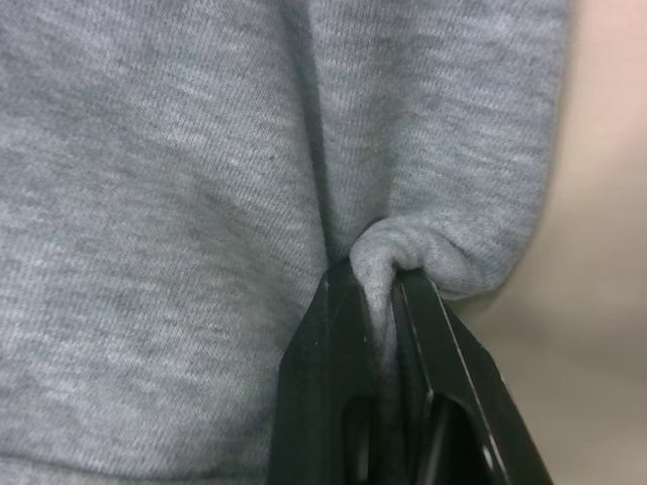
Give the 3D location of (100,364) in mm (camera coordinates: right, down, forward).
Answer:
(-36, 20, 64)

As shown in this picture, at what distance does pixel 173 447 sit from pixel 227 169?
50 mm

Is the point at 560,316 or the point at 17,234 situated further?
the point at 560,316

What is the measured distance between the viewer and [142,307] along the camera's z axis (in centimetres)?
6.6

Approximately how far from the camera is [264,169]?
0.079m

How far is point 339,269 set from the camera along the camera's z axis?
0.079m

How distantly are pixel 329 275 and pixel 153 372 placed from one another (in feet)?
0.114

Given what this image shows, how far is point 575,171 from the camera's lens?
86 mm

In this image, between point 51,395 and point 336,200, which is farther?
point 336,200

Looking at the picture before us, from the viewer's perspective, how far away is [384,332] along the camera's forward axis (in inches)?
2.87

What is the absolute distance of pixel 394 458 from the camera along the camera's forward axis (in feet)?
0.222

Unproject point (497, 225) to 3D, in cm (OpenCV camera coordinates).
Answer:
(3.8, -0.4, 8.8)

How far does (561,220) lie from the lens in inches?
3.47

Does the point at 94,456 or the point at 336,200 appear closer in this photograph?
the point at 94,456

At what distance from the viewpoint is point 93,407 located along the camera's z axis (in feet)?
0.209

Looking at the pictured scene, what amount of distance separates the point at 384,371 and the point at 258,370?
2.2 centimetres

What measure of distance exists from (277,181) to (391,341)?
1.49 inches

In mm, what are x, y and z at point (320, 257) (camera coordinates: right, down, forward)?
(-1, 3, 85)

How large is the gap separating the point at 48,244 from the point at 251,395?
0.042 metres

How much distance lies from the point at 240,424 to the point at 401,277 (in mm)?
40

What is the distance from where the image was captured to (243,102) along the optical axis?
0.076 metres
